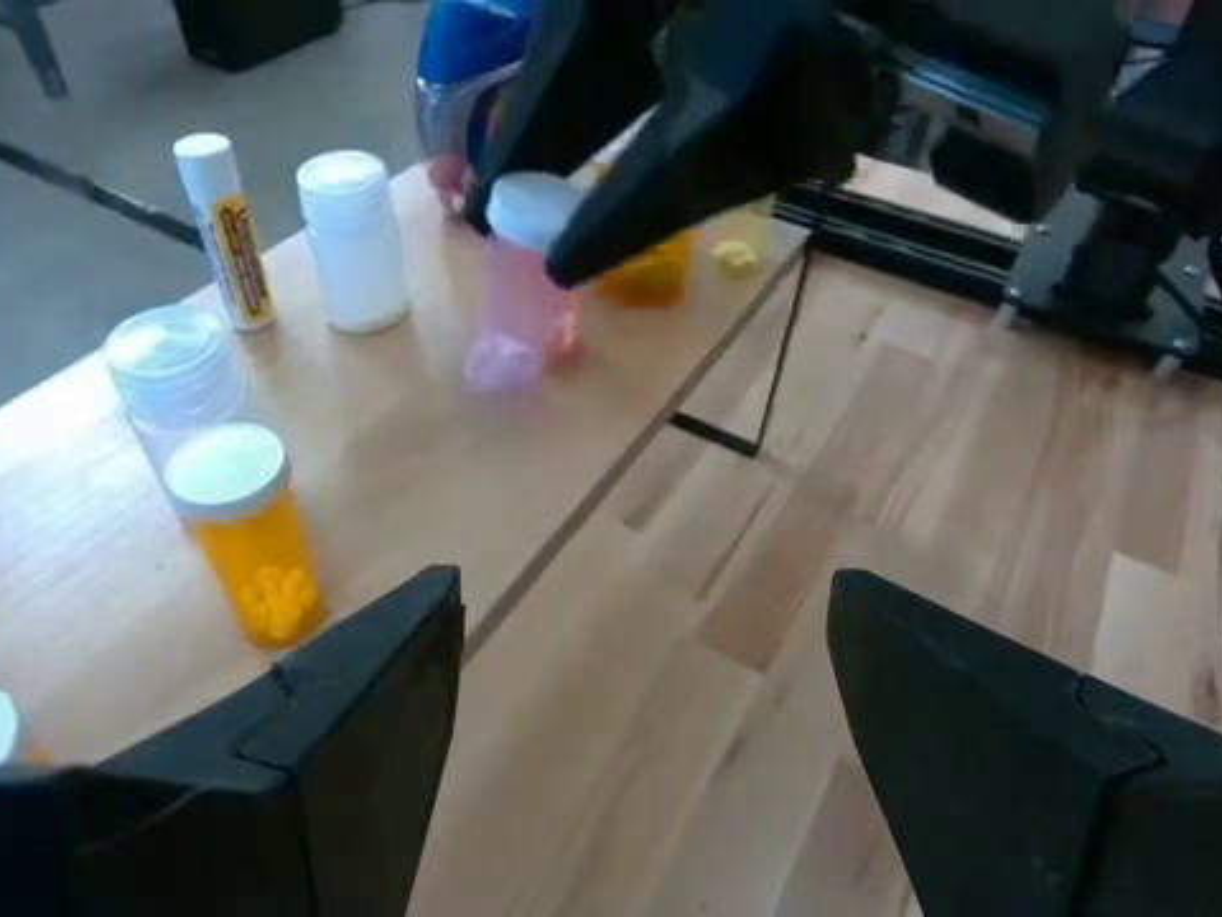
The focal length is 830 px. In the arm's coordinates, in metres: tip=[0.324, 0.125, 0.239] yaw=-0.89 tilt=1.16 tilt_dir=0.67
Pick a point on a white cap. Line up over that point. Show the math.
White cap: at (530, 207)
Where the gripper would land: below the picture
Error right in the picture ≈ -0.024 m
Error up in the picture ≈ 0.123 m
Picture right, in the arm's axes = (cos(yaw), sin(yaw)) = (cos(-0.89), sin(-0.89)) = (0.629, -0.777)
Picture up, in the arm's axes = (-sin(yaw), cos(yaw)) = (0.777, 0.629)
Move = error right × picture right + error up × picture up = -0.024 × (0.629, -0.777) + 0.123 × (0.777, 0.629) = (0.080, 0.096) m
Target = tip + move = (0.324, 0.125) + (0.080, 0.096) = (0.404, 0.221) m
Length of the move = √(0.080² + 0.096²) = 0.125 m
Already lined up (within 0.02 m)? 0.125 ≥ 0.02, so no
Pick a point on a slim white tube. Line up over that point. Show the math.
Slim white tube: at (217, 230)
Where the gripper would land: below the picture
Error right in the picture ≈ -0.142 m
Error up in the picture ≈ 0.205 m
Picture right, in the arm's axes = (cos(yaw), sin(yaw)) = (cos(-0.89), sin(-0.89)) = (0.629, -0.777)
Picture up, in the arm's axes = (-sin(yaw), cos(yaw)) = (0.777, 0.629)
Move = error right × picture right + error up × picture up = -0.142 × (0.629, -0.777) + 0.205 × (0.777, 0.629) = (0.070, 0.239) m
Target = tip + move = (0.324, 0.125) + (0.070, 0.239) = (0.394, 0.364) m
Length of the move = √(0.070² + 0.239²) = 0.249 m
Already lined up (within 0.02 m)? 0.249 ≥ 0.02, so no
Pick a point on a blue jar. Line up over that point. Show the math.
Blue jar: at (462, 47)
Where the gripper would land: below the picture
Error right in the picture ≈ -0.061 m
Error up in the picture ≈ 0.290 m
Picture right, in the arm's axes = (cos(yaw), sin(yaw)) = (cos(-0.89), sin(-0.89)) = (0.629, -0.777)
Picture up, in the arm's axes = (-sin(yaw), cos(yaw)) = (0.777, 0.629)
Move = error right × picture right + error up × picture up = -0.061 × (0.629, -0.777) + 0.290 × (0.777, 0.629) = (0.187, 0.230) m
Target = tip + move = (0.324, 0.125) + (0.187, 0.230) = (0.511, 0.355) m
Length of the move = √(0.187² + 0.230²) = 0.296 m
Already lined up (within 0.02 m)? 0.296 ≥ 0.02, so no
